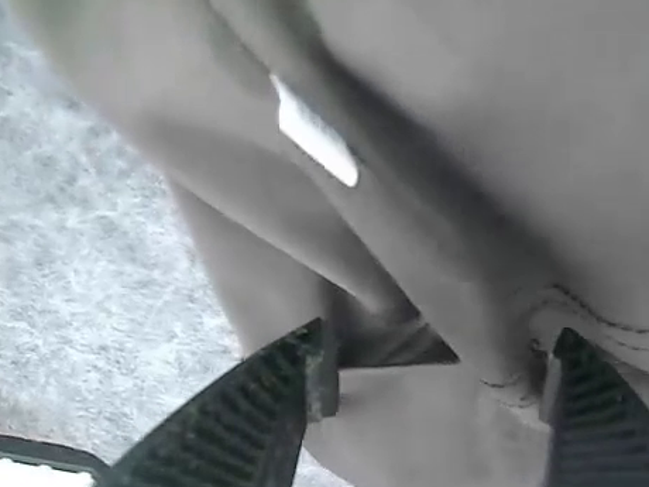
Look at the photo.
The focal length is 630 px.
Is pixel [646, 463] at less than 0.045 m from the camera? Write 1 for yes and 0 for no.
0
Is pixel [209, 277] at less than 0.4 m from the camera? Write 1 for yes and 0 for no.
1
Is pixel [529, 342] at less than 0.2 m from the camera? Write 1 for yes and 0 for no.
1
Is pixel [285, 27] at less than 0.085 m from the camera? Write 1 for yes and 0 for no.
0
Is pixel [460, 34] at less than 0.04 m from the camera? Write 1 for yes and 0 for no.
0
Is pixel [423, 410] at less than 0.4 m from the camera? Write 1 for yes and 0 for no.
1
